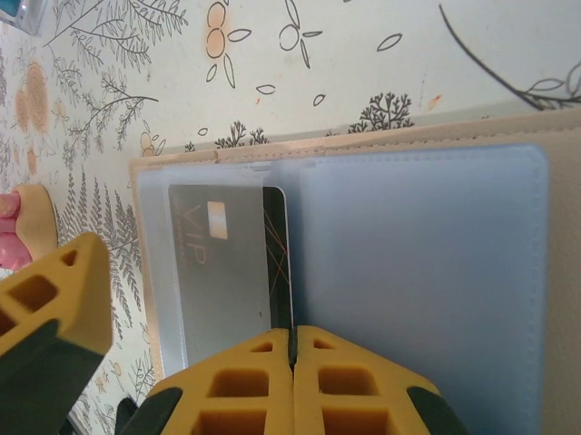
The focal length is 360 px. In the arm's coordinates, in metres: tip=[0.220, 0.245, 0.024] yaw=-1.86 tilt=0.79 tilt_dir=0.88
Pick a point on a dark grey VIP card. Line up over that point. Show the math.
Dark grey VIP card: pixel (275, 263)
Going straight down, the gripper lands at: (316, 333)
Error right in the image: about -0.010 m
Error up in the image: about 0.020 m
Image right, in the arm's axes = (cos(yaw), sin(yaw)) = (cos(-1.86), sin(-1.86)) = (-0.285, -0.958)
Image up, in the arm's axes = (-sin(yaw), cos(yaw)) = (0.958, -0.285)
Move = error right * image right + error up * image up = -0.010 * (-0.285, -0.958) + 0.020 * (0.958, -0.285) = (0.022, 0.004) m
Target = tip + move = (0.220, 0.245) + (0.022, 0.004) = (0.242, 0.249) m
Distance to move = sqrt(0.022^2 + 0.004^2) = 0.022 m
Lined up to begin with (within 0.02 m)? 0.022 >= 0.02, so no
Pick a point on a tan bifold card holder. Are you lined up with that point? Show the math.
Tan bifold card holder: pixel (418, 272)
Going straight down, the gripper lands at: (316, 333)
Error right in the image: about 0.028 m
Error up in the image: about 0.024 m
Image right, in the arm's axes = (cos(yaw), sin(yaw)) = (cos(-1.86), sin(-1.86)) = (-0.285, -0.958)
Image up, in the arm's axes = (-sin(yaw), cos(yaw)) = (0.958, -0.285)
Move = error right * image right + error up * image up = 0.028 * (-0.285, -0.958) + 0.024 * (0.958, -0.285) = (0.015, -0.034) m
Target = tip + move = (0.220, 0.245) + (0.015, -0.034) = (0.235, 0.211) m
Distance to move = sqrt(0.015^2 + (-0.034)^2) = 0.037 m
Lined up (within 0.02 m)? 0.037 >= 0.02, so no
